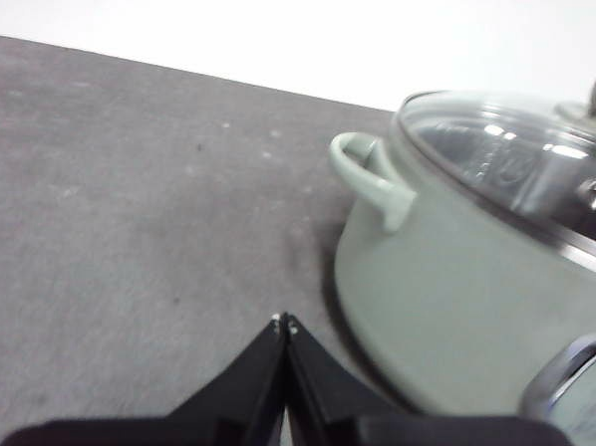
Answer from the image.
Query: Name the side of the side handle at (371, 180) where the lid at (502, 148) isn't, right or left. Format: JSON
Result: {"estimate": "left"}
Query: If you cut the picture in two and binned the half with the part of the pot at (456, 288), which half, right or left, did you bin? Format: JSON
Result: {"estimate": "right"}
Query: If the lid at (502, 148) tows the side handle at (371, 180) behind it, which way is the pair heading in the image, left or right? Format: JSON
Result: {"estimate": "right"}
